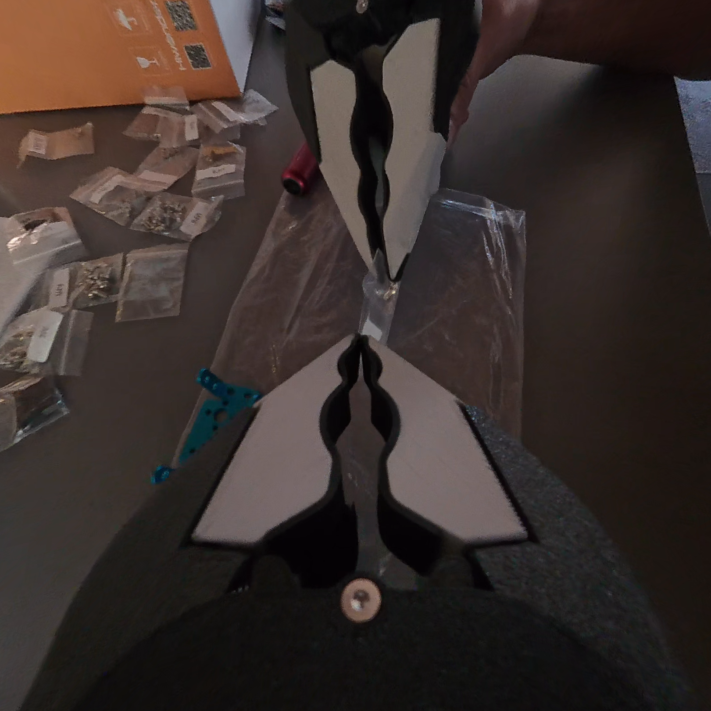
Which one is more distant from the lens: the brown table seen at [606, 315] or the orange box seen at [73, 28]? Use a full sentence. As for the brown table seen at [606, 315] and the orange box seen at [73, 28], the farther away is the orange box.
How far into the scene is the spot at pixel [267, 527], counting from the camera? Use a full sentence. In this image, the depth of the spot at pixel [267, 527] is roughly 2.5 inches.
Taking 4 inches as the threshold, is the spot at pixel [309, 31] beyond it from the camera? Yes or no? yes
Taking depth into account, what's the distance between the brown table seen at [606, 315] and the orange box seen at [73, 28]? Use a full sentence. The direct distance between the brown table seen at [606, 315] and the orange box seen at [73, 28] works out to 16.7 inches.
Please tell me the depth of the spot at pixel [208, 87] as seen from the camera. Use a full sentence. Measured from the camera, the spot at pixel [208, 87] is 12.4 inches away.
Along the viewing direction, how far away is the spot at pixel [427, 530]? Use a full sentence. The distance from the camera to the spot at pixel [427, 530] is 2.6 inches.
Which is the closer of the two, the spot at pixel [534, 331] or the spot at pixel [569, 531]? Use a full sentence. Depth-wise, of the spot at pixel [534, 331] and the spot at pixel [569, 531], the nearer is the spot at pixel [569, 531].
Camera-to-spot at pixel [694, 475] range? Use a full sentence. The spot at pixel [694, 475] sits 6.5 inches from the camera.
